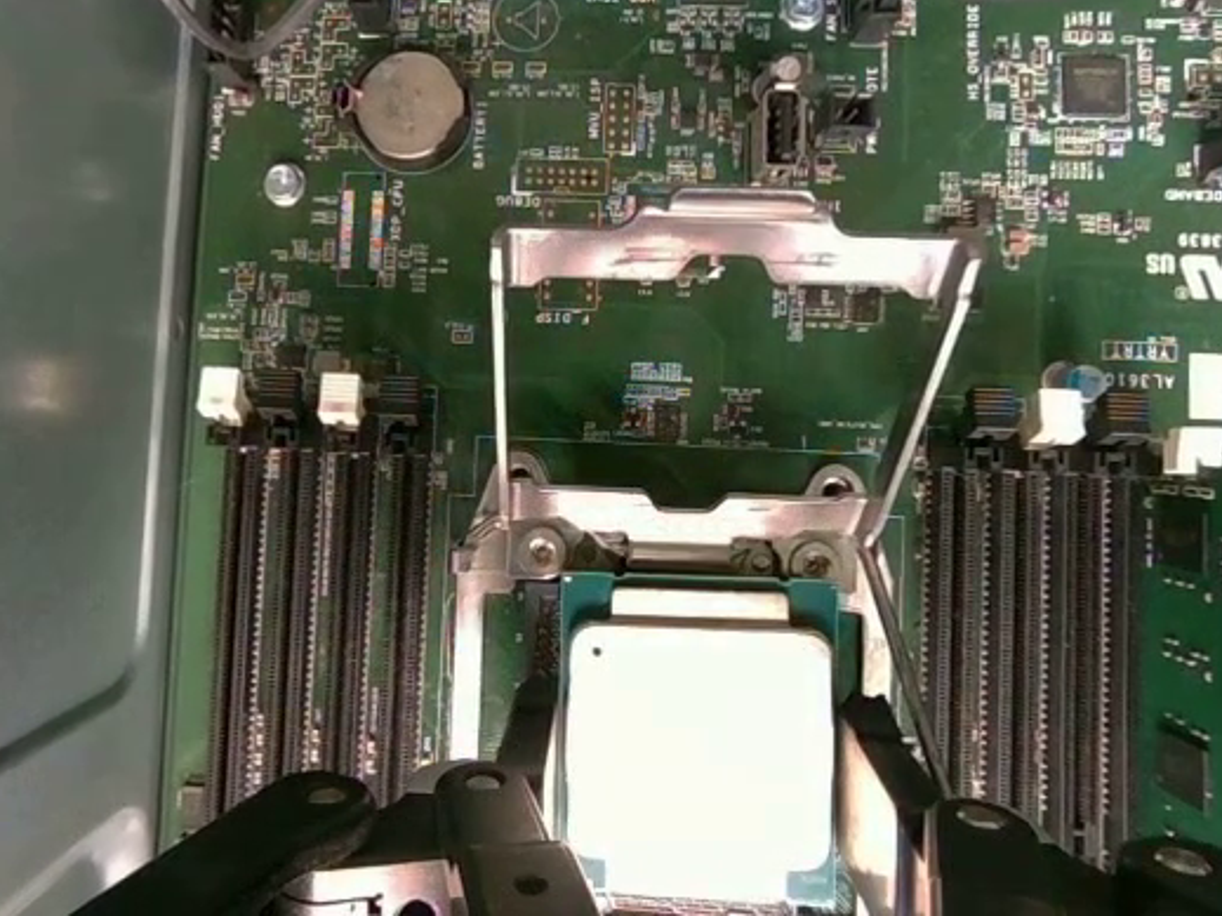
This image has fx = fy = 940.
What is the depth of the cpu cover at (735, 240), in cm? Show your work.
Physical size ≈ 5.7 cm
Opposite edges: (500, 233), (957, 248)
Size in the image = √((957 - 500)² + (248 - 233)²) = 457 px
Depth = focal length × physical size / size in the image = 940 × 5.7 / 457 = 11.7 cm
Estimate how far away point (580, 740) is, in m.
0.14
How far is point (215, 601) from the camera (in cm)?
16.8
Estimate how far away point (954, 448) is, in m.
0.16
